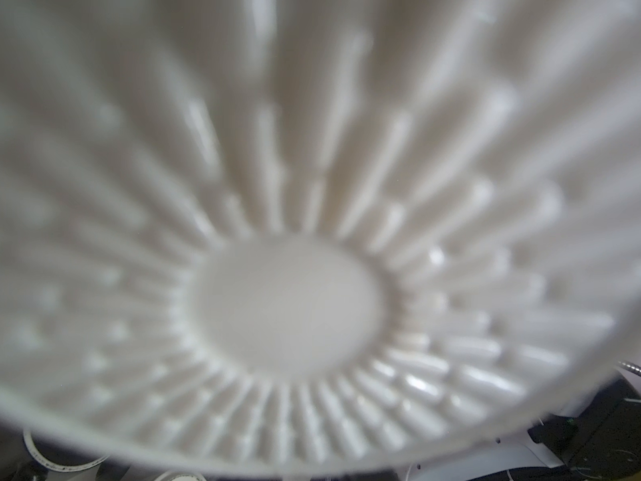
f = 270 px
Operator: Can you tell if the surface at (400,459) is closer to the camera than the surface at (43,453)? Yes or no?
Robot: Yes
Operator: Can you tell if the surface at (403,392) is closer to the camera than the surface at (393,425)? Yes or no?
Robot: Yes
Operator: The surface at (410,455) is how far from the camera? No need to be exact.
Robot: 6 centimeters
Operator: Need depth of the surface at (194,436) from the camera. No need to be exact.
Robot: 6 centimeters
